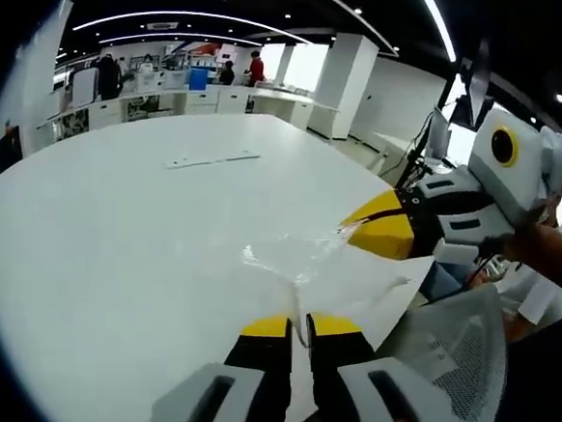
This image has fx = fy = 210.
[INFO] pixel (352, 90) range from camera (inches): 142.3
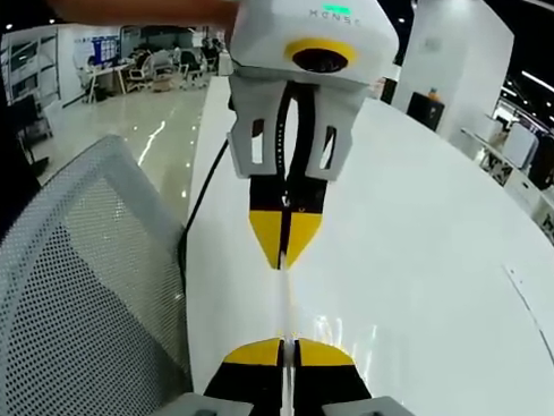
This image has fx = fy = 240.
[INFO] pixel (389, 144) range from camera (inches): 28.5
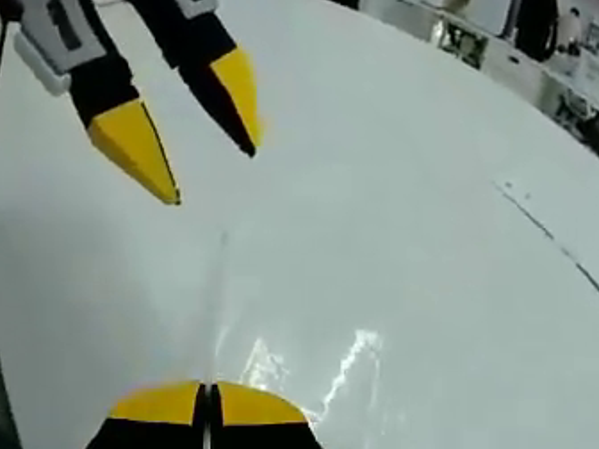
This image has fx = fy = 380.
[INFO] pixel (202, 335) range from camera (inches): 9.4
